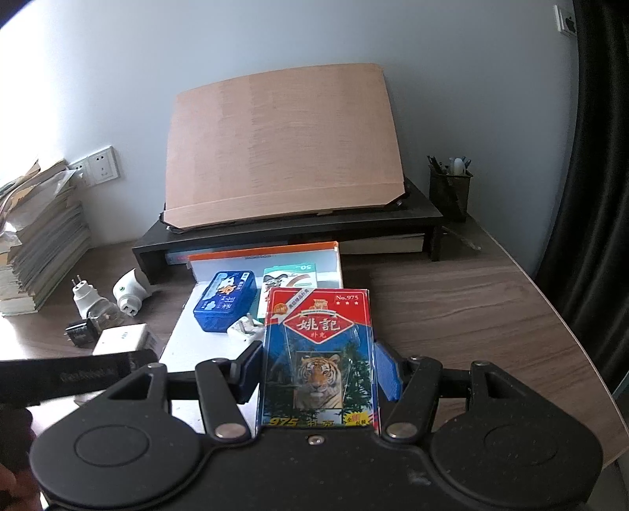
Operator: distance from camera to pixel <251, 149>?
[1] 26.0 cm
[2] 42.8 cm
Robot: 2
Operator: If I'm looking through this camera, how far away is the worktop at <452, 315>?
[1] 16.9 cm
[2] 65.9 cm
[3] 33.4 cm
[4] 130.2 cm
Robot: 3
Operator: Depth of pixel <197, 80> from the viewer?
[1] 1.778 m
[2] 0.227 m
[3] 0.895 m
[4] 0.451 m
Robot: 4
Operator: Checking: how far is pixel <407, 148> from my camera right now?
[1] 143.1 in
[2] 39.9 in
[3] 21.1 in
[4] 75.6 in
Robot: 3
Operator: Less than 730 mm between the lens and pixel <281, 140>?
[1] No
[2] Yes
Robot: 2
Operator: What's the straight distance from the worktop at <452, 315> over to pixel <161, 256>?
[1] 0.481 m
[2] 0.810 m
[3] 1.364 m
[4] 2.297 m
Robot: 1
